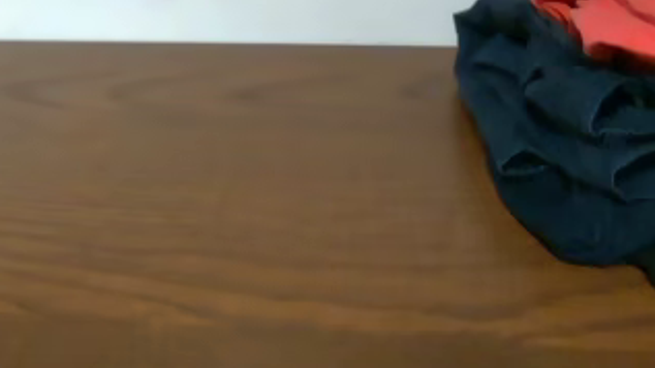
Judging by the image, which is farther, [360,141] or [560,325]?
[360,141]

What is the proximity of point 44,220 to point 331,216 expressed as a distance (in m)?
0.17

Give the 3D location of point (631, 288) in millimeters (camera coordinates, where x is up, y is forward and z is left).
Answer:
(-53, 349, -156)

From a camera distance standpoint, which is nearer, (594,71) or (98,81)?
(594,71)

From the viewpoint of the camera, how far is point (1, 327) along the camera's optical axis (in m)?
0.34

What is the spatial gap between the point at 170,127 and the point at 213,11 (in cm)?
16.2

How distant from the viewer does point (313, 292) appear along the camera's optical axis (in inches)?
13.90

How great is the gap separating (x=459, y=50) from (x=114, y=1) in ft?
1.06

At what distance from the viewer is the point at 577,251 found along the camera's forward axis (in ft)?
1.17

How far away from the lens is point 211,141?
1.579 ft

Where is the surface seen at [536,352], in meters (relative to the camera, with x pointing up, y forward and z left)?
(-0.078, 0.318, -0.097)

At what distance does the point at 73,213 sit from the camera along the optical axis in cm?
41.4

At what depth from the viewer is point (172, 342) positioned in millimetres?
327

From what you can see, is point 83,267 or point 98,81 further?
point 98,81

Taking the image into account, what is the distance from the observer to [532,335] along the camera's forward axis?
32.6 cm

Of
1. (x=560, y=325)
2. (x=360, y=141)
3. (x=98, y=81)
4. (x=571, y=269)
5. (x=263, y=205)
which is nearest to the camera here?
(x=560, y=325)

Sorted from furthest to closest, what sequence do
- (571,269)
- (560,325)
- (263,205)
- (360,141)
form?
(360,141)
(263,205)
(571,269)
(560,325)

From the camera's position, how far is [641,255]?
13.67 inches

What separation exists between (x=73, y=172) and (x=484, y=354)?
292 mm

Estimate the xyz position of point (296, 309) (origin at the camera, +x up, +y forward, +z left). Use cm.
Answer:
(-6.2, 34.4, 1.6)

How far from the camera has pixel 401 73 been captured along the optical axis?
56.5 cm

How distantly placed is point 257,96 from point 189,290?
0.730 feet

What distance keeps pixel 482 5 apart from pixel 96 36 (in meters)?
0.37
